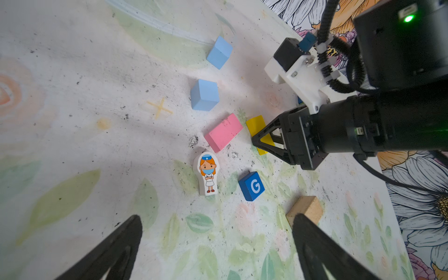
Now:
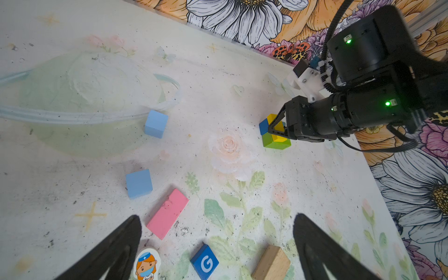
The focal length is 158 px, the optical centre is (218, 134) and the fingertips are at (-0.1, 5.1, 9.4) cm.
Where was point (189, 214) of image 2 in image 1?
[239, 142]
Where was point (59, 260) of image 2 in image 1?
[132, 133]
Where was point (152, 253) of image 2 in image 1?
[212, 157]
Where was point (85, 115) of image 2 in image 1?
[158, 21]
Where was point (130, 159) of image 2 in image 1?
[193, 76]
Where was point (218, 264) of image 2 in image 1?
[263, 190]
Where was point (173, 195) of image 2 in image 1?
[231, 118]
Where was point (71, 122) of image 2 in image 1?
[147, 22]
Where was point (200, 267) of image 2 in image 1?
[250, 186]
